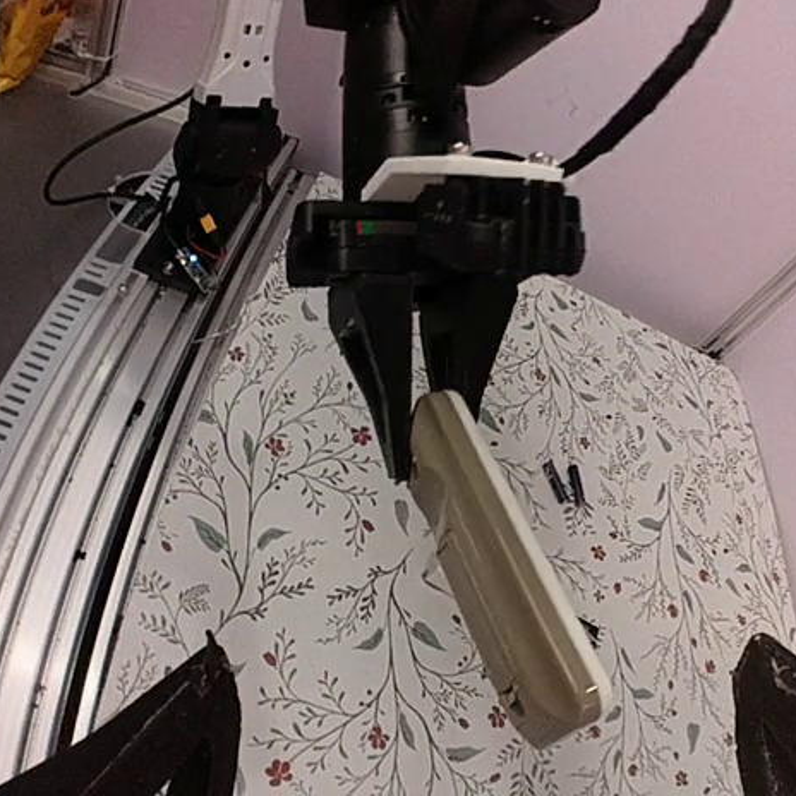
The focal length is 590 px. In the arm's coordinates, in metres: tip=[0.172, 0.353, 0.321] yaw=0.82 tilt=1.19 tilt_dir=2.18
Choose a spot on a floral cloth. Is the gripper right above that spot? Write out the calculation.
Floral cloth: at (287, 548)
Going straight down, the gripper lands at: (262, 748)
Offset right in the image ≈ 0.000 m
Offset up in the image ≈ 0.145 m
Image right, in the arm's axes = (cos(yaw), sin(yaw)) = (cos(0.82), sin(0.82)) = (0.682, 0.731)
Image up, in the arm's axes = (-sin(yaw), cos(yaw)) = (-0.731, 0.682)
Move = offset right × image right + offset up × image up = 0.000 × (0.682, 0.731) + 0.145 × (-0.731, 0.682) = (-0.106, 0.099) m
New position = tip + move = (0.172, 0.353) + (-0.106, 0.099) = (0.066, 0.452) m
Distance to move = √((-0.106)² + 0.099²) = 0.145 m
Lined up (within 0.02 m)? 0.145 ≥ 0.02, so no
